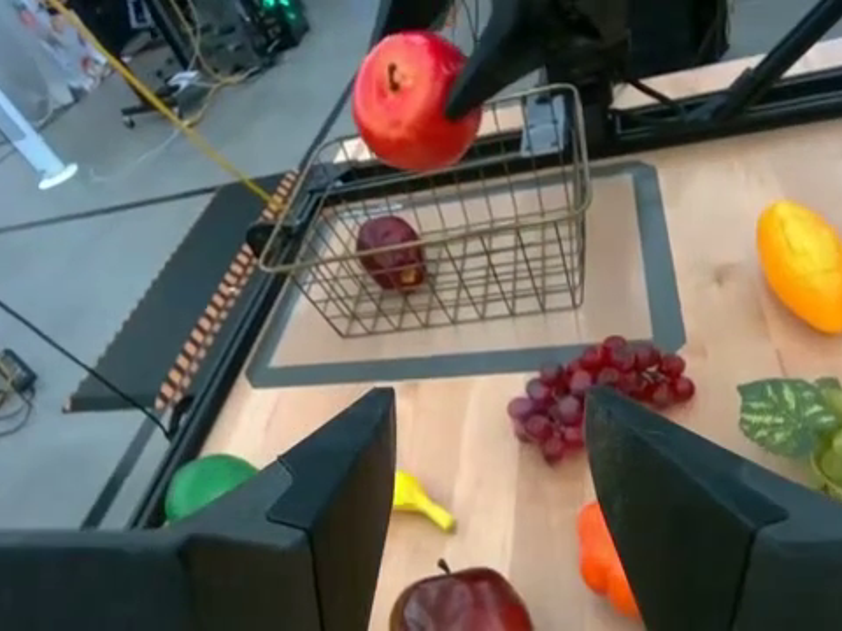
would 20 cm of forward travel leave the gripper short of the crinkled orange fruit at (804, 255)
Reply YES or NO.
=> YES
Can you confirm the crinkled orange fruit at (804, 255) lies to the right of the end effector? Reply YES or NO.
=> YES
To grab the red round toy apple at (418, 141), do I steer left or right?
=> Left, judging by the image.
